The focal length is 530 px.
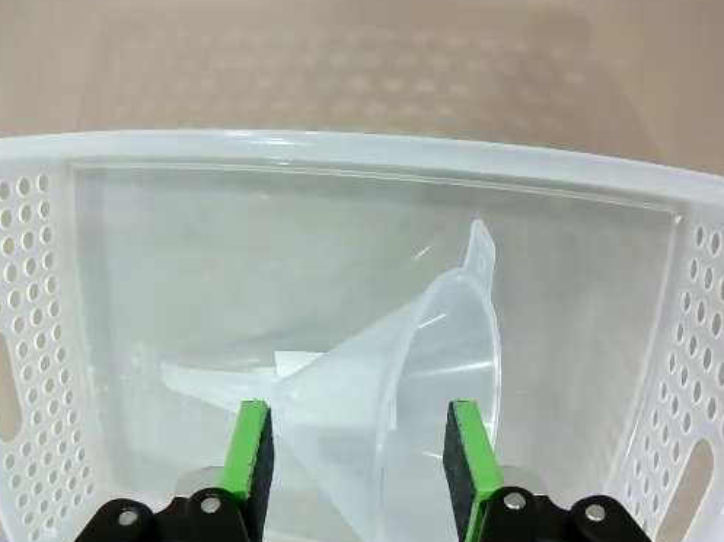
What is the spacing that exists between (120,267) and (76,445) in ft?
0.338

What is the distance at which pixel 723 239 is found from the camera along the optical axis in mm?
143

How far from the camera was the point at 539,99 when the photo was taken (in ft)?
0.567

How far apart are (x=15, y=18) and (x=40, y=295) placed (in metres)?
0.143

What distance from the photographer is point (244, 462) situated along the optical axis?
123 mm

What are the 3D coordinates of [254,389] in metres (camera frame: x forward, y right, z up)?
(0.218, -0.046, -0.051)

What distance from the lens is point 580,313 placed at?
188 mm

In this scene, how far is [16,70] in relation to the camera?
211 millimetres

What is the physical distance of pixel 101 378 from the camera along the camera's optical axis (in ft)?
0.797

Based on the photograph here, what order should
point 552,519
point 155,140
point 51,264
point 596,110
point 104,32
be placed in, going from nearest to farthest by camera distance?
point 552,519 < point 155,140 < point 596,110 < point 104,32 < point 51,264

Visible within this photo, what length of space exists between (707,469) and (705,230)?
0.117 m

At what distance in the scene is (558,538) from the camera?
3.91 inches

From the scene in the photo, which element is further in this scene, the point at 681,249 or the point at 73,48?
the point at 73,48

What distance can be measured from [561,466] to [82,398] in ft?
0.779

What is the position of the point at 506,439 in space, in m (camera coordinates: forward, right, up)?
(0.207, 0.061, -0.070)

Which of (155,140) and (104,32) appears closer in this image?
(155,140)

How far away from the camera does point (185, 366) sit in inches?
9.02

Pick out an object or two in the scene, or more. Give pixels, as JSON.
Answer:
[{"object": "clear funnel", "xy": [378, 382]}]
